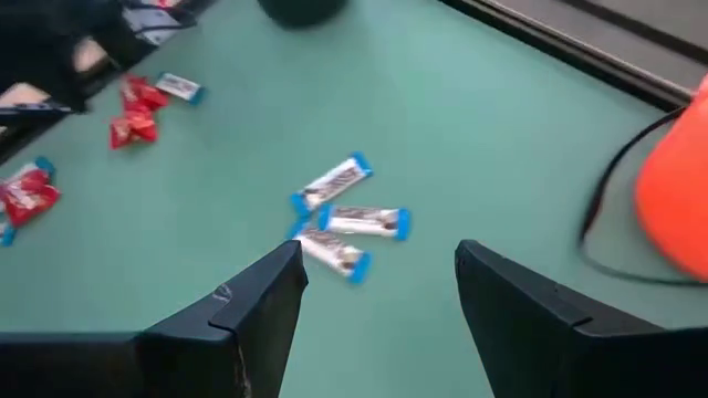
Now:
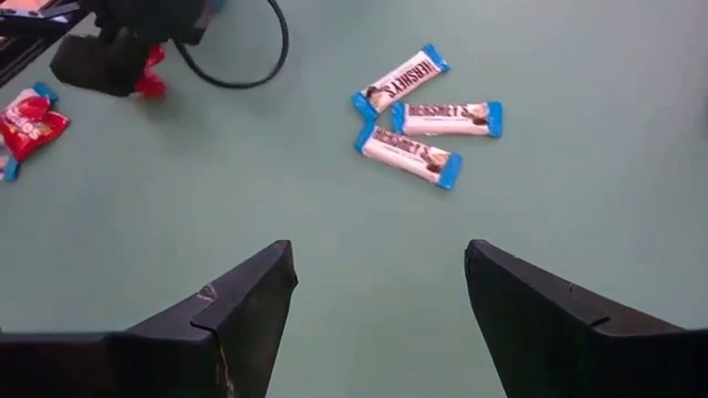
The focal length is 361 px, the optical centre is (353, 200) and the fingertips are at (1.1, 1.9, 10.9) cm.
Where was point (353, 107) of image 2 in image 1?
[290, 205]
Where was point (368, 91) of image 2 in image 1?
[304, 192]
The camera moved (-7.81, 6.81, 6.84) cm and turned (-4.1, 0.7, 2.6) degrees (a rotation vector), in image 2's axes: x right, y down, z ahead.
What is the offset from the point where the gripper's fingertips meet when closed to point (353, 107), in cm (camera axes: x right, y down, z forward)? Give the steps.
In image 1: (290, 205)
Lens distortion: small
With the camera's turn undone = (290, 205) rotated by (4.1, -0.7, -2.6) degrees = (285, 182)
Parallax in y = 182 - 107 = 75 px
Pixels from centre = 182 - 200 = -18 px
Depth = (focal length * move down - pixels from centre * move ahead) / parallax = (361 * 6.81 - (-18) * 6.84) / 75 = (2458.41 - (-123.12)) / 75 = 2581.53 / 75 = 34.4 cm
Right of the camera = (x - centre x) * depth / focal length = (353 - 353) * 34.4 / 361 = 0.0 cm
Down from the camera = (y - centre y) * depth / focal length = (107 - 200) * 34.4 / 361 = -8.9 cm
Offset = (right, down, depth) - fingertips = (0.0, -8.9, 34.4) - (1.1, 1.9, 10.9) = (-1.1, -10.8, 23.5) cm
Between the fingers? no
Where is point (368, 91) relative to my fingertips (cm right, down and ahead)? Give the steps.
In image 1: (304, 192)
Lens distortion: small
With the camera's turn undone = (304, 192) rotated by (4.1, -0.7, -2.6) degrees = (298, 168)
Parallax in y = 168 - 91 = 77 px
Pixels from centre = 168 - 200 = -32 px
Depth = (focal length * move down - pixels from centre * move ahead) / parallax = (361 * 6.81 - (-32) * 6.84) / 77 = (2458.41 - (-218.88)) / 77 = 2677.29 / 77 = 34.8 cm
Right of the camera = (x - centre x) * depth / focal length = (368 - 353) * 34.8 / 361 = 1.4 cm
Down from the camera = (y - centre y) * depth / focal length = (91 - 200) * 34.8 / 361 = -10.5 cm
Offset = (right, down, depth) - fingertips = (1.4, -10.5, 34.8) - (1.1, 1.9, 10.9) = (0.3, -12.4, 23.9) cm
Between the fingers? no
